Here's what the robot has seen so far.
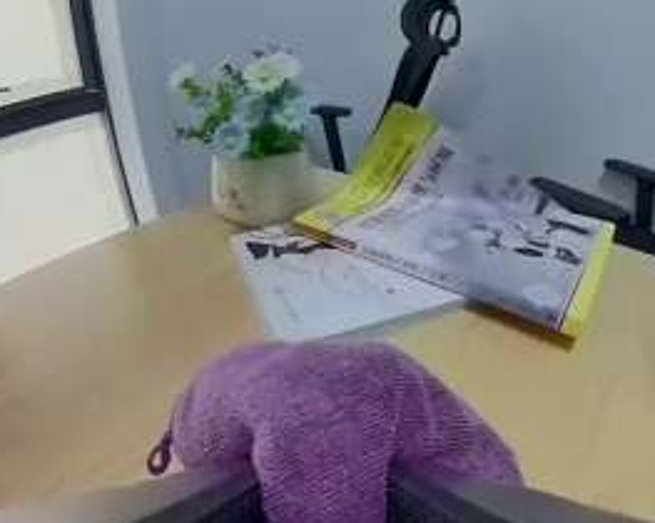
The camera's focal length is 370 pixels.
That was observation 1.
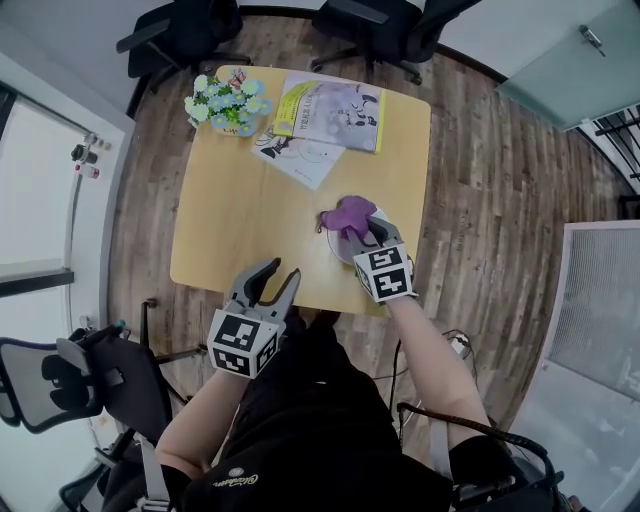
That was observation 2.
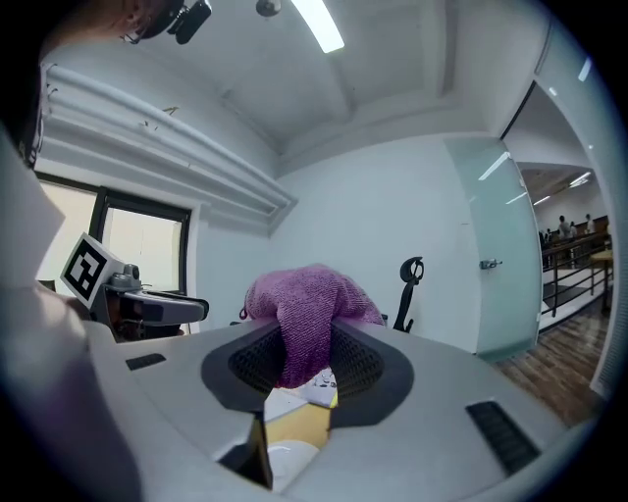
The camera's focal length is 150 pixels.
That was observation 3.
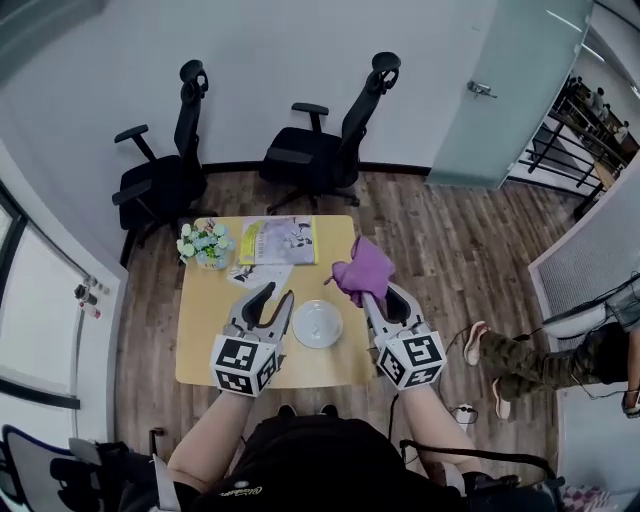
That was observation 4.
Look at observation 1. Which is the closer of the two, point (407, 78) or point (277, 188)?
point (277, 188)
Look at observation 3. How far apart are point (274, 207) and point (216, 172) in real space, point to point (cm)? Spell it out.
one hundred four centimetres
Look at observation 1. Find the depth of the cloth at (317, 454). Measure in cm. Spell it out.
eight centimetres
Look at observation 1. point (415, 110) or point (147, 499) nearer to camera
point (147, 499)
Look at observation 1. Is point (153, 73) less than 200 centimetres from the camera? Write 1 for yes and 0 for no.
1
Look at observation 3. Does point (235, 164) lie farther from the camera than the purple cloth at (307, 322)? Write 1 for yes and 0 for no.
1
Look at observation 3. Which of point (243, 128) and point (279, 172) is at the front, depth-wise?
point (243, 128)
